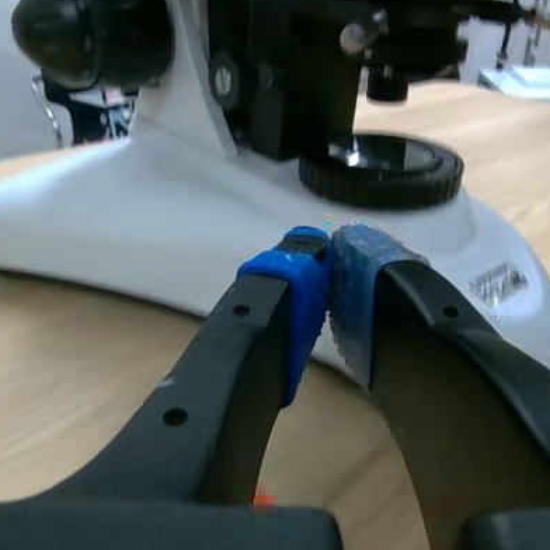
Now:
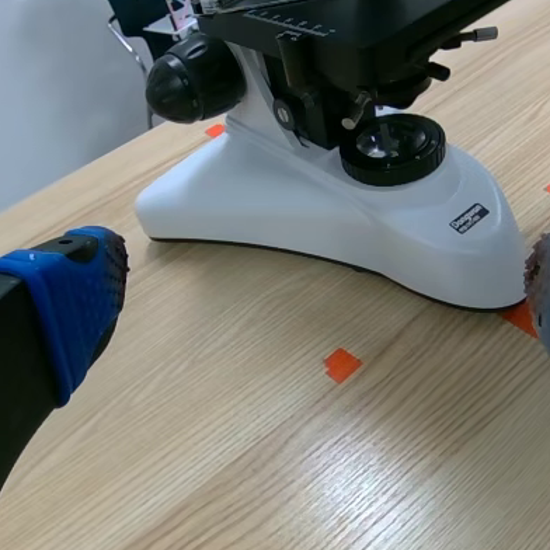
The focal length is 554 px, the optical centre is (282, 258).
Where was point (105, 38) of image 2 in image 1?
[26, 101]
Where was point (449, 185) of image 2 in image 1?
[463, 232]
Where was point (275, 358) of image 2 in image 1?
hidden
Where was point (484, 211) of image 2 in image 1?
[519, 280]
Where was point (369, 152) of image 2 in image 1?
[348, 160]
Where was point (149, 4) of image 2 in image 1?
hidden
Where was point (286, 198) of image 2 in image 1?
[202, 220]
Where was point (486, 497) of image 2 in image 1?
out of view
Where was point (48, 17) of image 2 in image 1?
out of view
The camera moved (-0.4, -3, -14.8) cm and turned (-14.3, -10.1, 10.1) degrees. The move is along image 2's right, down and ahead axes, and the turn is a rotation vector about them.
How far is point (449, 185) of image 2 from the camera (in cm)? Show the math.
Match in image 1: (463, 232)
Lens distortion: small
With the camera's turn undone = (463, 232) rotated by (14.3, 10.1, -10.1) degrees = (571, 35)
Parallax in y = 35 - 185 = -150 px
Pixels from centre = 35 - 258 = -223 px
Depth = (focal length * move down - pixels from centre * move ahead) / parallax = (554 * (-3) - (-223) * (-14.8)) / (-150) = (-1662 - 3300.4) / (-150) = -4962.4 / (-150) = 33.1 cm
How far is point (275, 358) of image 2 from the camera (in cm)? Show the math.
Match in image 1: hidden, so can't triangulate
Depth: about 34.9 cm
